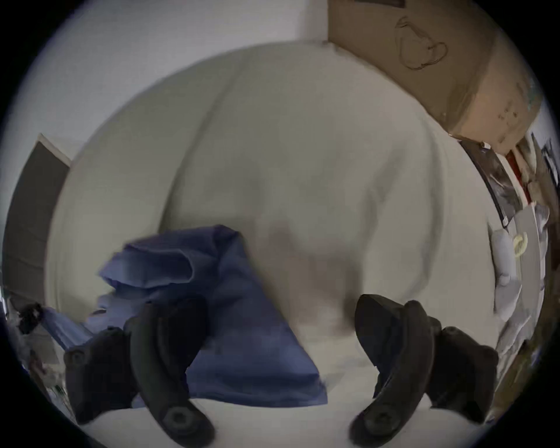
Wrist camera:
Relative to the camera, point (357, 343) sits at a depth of 3.2 in.
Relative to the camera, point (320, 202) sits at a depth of 4.5 in.
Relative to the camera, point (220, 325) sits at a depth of 3.4 in.
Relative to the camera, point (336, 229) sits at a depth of 4.2 in.
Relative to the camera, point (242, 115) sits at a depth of 6.1 in.
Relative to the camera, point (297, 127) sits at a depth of 5.5 in.
